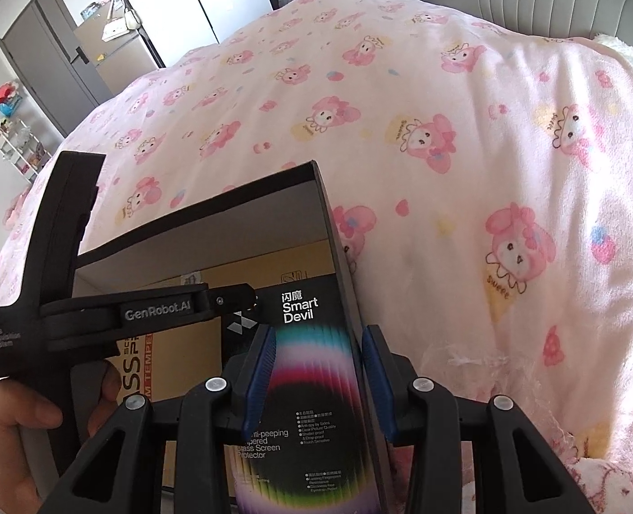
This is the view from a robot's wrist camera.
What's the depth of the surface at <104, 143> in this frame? Somewhere near 54.3 centimetres.
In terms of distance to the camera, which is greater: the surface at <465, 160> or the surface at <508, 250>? It's the surface at <465, 160>.
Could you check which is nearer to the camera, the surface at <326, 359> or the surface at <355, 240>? The surface at <326, 359>.
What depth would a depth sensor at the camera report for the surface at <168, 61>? I'd say 126.0 centimetres.
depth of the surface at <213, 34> Close to 119.3 centimetres.
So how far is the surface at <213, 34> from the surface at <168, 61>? ~34.7 centimetres
